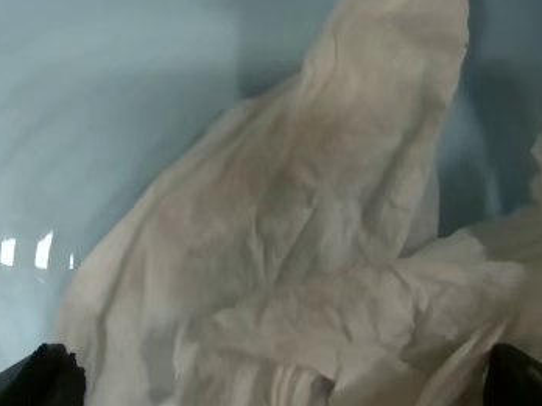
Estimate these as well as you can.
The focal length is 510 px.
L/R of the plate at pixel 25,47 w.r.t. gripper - left
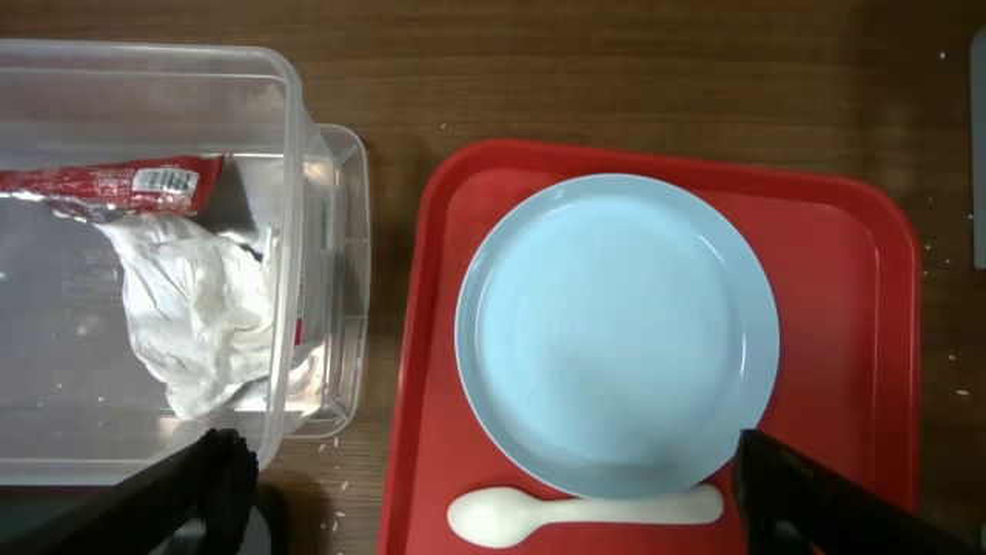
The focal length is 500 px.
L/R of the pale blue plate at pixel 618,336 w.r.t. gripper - right
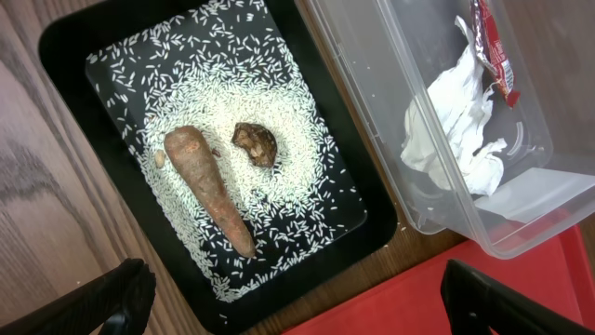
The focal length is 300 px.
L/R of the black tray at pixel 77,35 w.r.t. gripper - left
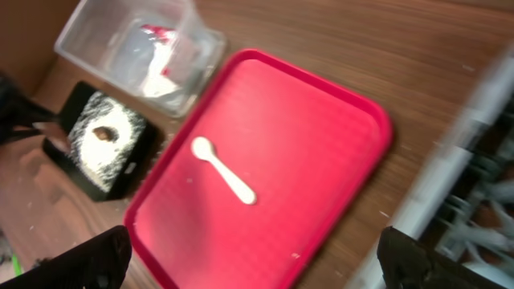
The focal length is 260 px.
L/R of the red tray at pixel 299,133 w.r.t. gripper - right
